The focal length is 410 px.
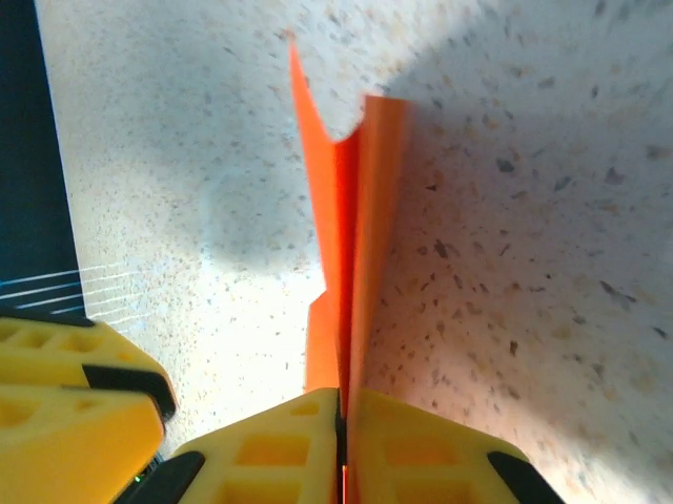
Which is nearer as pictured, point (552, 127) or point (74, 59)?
point (552, 127)

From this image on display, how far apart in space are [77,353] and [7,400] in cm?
2.3

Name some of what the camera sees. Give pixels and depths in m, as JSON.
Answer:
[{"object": "paper", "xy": [352, 210], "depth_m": 0.099}]

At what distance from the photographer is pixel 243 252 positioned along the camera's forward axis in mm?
187

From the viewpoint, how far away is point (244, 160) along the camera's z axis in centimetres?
17.2

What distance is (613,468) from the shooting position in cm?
8.5

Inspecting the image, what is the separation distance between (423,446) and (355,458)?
1.4 cm

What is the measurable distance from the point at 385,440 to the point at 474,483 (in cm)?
1.7

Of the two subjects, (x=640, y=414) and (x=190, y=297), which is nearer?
(x=640, y=414)

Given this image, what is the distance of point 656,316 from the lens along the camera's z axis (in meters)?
0.07

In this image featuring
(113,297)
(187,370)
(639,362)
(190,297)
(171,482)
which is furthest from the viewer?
(113,297)

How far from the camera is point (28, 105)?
50.4 centimetres

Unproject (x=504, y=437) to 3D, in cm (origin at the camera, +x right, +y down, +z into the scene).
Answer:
(4.2, 4.6, 10.3)

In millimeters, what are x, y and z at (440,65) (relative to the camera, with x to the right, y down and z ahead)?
(24, -46, 98)

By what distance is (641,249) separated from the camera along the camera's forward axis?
0.07m

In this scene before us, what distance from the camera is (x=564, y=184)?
8.2 cm

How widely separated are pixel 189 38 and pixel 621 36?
7.06 inches

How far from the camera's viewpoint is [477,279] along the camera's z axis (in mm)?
101
